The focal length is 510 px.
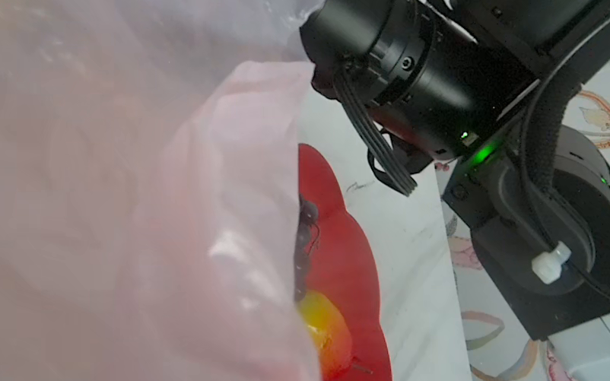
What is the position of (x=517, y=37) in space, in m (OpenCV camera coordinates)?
(0.084, -0.058, 0.201)

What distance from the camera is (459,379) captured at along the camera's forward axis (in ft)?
2.409

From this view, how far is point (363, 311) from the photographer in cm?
45.5

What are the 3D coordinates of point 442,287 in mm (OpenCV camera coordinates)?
(187, 116, 761)

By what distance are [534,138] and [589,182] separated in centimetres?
2.9

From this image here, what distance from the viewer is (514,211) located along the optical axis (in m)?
0.209

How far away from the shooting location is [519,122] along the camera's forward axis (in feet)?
0.695

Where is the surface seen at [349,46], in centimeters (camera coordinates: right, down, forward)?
(1.8, -5.6, 20.3)

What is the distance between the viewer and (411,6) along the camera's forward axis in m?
0.211

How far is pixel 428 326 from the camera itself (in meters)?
0.688

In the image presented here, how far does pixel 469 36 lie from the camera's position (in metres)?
0.221

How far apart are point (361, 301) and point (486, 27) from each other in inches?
11.48

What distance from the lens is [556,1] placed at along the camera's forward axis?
0.189 m

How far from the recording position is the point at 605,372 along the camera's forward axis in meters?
0.236
